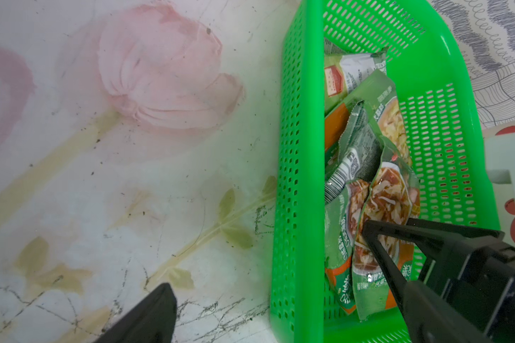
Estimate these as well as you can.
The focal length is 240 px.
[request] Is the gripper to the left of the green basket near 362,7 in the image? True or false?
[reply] True
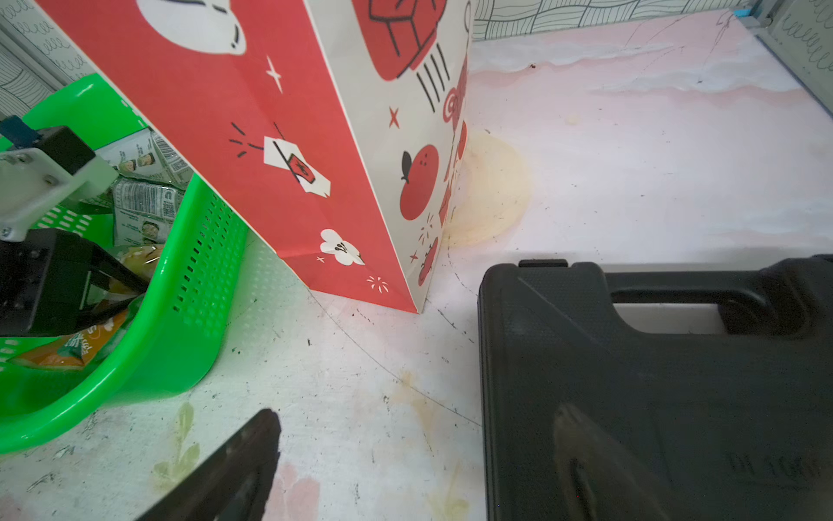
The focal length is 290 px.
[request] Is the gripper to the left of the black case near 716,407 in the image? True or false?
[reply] True
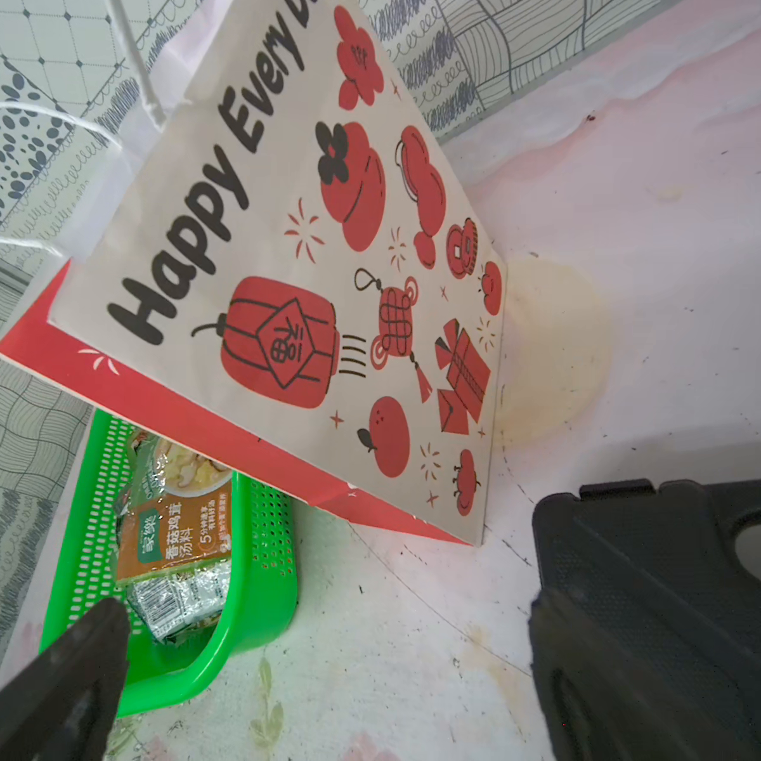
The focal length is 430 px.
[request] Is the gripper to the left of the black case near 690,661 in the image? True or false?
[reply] True
